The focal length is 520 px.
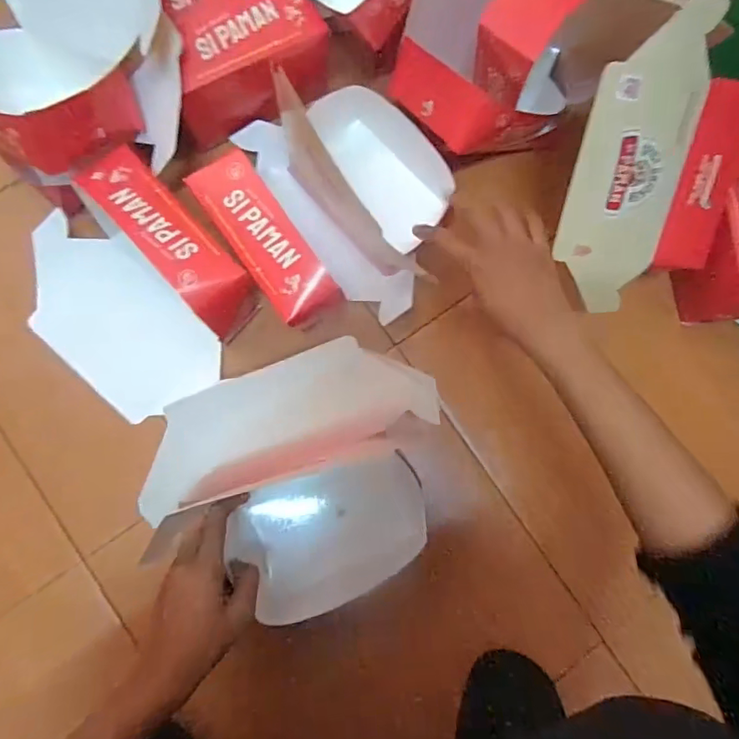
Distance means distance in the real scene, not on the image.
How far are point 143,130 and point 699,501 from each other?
59.4 centimetres

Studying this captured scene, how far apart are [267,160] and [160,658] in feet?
1.689

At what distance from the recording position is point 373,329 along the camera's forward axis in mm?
606

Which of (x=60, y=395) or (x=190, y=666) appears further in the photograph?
(x=60, y=395)

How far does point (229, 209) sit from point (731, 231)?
1.652 ft

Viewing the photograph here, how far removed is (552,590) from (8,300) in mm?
723

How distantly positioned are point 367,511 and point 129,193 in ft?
1.255

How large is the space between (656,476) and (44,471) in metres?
0.705

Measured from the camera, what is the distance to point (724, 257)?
536mm

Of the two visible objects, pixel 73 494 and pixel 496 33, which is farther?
pixel 73 494

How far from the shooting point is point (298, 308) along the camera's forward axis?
494 millimetres

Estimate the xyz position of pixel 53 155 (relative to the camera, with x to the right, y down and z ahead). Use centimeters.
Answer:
(-28.5, -19.4, 47.9)

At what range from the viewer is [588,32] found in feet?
1.891

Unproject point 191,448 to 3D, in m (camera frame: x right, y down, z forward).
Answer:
(-0.148, 0.066, 0.448)

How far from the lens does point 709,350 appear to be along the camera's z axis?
0.637 meters

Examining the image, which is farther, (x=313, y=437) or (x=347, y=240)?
(x=347, y=240)

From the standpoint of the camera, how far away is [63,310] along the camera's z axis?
1.944 feet

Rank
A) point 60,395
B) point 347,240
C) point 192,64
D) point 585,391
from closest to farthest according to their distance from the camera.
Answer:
point 585,391 → point 192,64 → point 347,240 → point 60,395

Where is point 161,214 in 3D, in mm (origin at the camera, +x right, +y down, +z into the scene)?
(-193, -145, 492)

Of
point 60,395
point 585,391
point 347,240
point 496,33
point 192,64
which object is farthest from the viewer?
point 60,395

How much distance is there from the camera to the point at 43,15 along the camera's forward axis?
58.0 centimetres

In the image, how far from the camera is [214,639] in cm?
43.1

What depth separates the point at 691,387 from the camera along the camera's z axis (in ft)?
2.148
